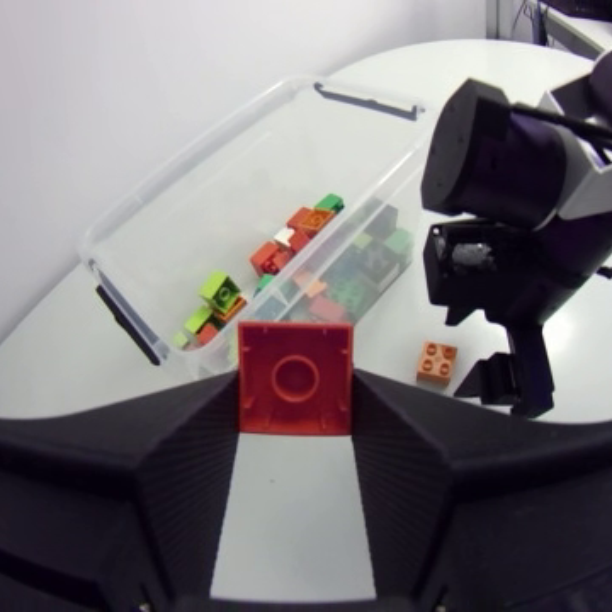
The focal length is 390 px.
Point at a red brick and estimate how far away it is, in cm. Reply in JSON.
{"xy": [296, 374], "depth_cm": 10.5}
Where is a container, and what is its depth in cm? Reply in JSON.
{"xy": [160, 201], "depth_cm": 32.8}
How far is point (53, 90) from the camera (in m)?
0.411
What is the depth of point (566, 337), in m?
0.311
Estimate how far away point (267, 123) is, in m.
0.371
